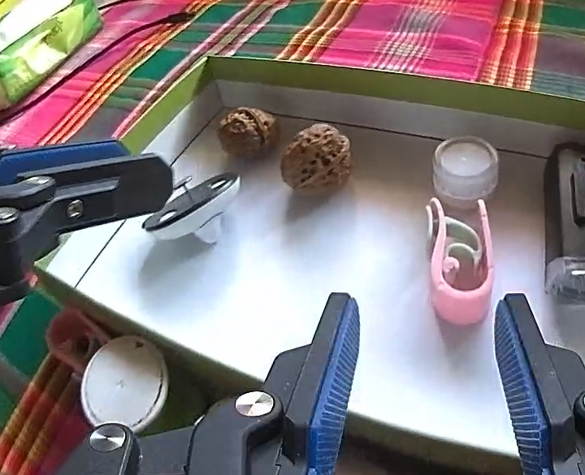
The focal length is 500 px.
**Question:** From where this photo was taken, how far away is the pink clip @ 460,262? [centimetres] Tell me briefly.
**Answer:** The scene depth at the pink clip @ 460,262 is 16.7 centimetres.

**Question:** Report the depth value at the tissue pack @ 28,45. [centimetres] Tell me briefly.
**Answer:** The scene depth at the tissue pack @ 28,45 is 35.8 centimetres.

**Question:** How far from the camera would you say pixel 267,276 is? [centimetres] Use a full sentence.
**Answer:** From the viewpoint of this photo, pixel 267,276 is 19.9 centimetres away.

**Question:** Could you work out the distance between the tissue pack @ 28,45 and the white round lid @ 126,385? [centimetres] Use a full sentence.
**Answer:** The vector from the tissue pack @ 28,45 to the white round lid @ 126,385 has a length of 33.7 centimetres.

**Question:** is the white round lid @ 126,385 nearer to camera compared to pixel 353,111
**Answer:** yes

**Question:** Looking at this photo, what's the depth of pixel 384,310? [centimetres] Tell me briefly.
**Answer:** In camera coordinates, pixel 384,310 has a depth of 17.6 centimetres.

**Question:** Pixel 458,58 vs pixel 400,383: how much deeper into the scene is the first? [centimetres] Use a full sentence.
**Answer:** The distance from the camera to pixel 458,58 minus the distance to pixel 400,383 comes out to 11.0 centimetres.

